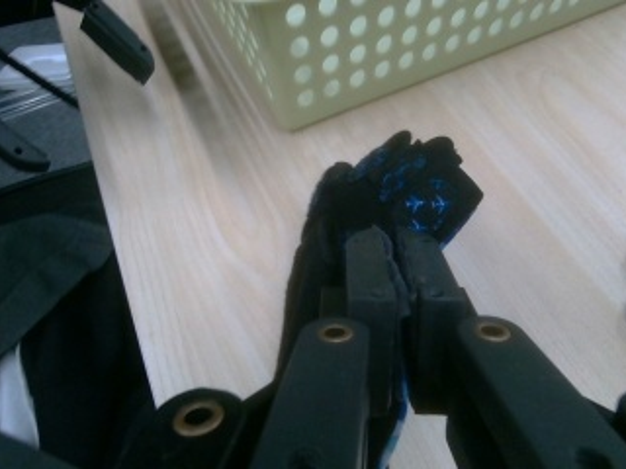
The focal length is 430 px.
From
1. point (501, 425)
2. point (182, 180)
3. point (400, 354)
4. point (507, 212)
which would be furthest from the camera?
point (182, 180)

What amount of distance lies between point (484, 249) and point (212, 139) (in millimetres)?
156

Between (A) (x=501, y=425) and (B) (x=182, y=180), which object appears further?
(B) (x=182, y=180)

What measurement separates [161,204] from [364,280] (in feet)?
0.56

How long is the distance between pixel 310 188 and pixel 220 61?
0.12m

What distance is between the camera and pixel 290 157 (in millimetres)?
231

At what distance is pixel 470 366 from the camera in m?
0.06

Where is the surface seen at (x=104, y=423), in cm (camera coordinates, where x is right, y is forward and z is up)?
(-12.9, 27.4, -11.8)

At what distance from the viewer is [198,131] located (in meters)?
0.25

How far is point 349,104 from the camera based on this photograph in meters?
0.24

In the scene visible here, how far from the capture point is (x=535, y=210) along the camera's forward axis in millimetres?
202

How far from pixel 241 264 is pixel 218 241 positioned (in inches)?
0.71

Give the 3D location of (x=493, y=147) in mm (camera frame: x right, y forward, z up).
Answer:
(98, 223, 47)

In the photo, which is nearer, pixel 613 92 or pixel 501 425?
pixel 501 425

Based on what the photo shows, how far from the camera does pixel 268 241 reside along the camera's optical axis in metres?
0.21

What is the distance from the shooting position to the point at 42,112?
3.877 ft

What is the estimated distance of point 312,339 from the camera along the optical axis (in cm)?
6.7
